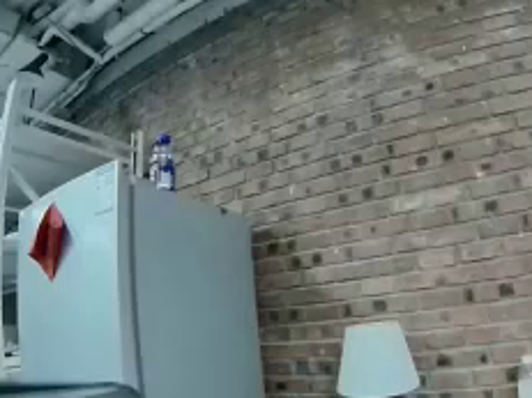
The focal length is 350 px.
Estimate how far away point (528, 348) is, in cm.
82.9
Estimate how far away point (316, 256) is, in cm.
113.1
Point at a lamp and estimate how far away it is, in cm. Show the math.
Position in the image: (376, 366)
Edges: (342, 365), (417, 376)
Apparent size = √((417 − 342)² + (376 − 365)²) = 76 px
True size ≈ 19.1 cm
Depth = focal length × true size / apparent size = 350 × 19.1 / 76 = 88.0 cm
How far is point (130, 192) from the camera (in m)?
0.725
